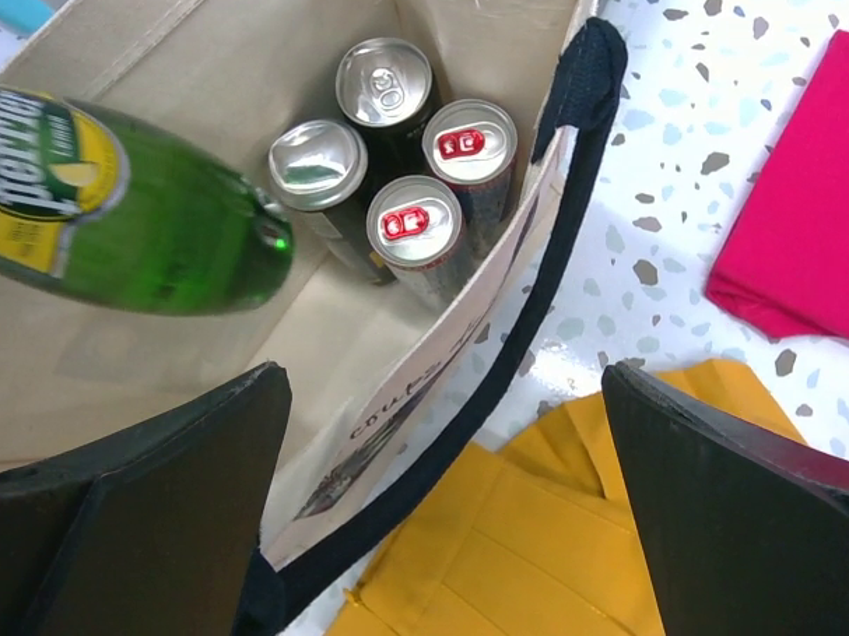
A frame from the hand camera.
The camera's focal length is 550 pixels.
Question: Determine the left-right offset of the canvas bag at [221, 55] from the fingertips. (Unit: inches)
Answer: Lining my fingers up with the canvas bag at [221, 55] takes a sideways move of 3.9 in to the left.

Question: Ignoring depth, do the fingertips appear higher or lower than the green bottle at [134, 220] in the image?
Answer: In the image, the fingertips appear lower than the green bottle at [134, 220].

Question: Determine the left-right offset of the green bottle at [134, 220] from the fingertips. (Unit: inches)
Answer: Lining my fingers up with the green bottle at [134, 220] takes a sideways move of 4.2 in to the left.

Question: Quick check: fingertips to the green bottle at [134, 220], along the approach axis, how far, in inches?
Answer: The approach depth from the fingertips to the green bottle at [134, 220] is about 2.4 in.

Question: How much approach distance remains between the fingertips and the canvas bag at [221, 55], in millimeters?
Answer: The axial distance from the jaws to the canvas bag at [221, 55] is 157 mm.

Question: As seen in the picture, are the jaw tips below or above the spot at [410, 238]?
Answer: The jaw tips appear below the spot at [410, 238] in the picture.

